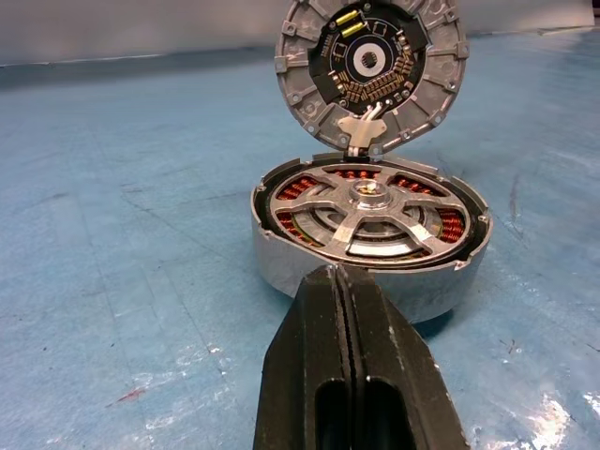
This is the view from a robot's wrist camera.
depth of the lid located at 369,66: 18cm
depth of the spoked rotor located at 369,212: 14cm
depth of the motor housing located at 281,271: 13cm
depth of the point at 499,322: 14cm
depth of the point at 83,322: 13cm
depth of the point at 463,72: 17cm
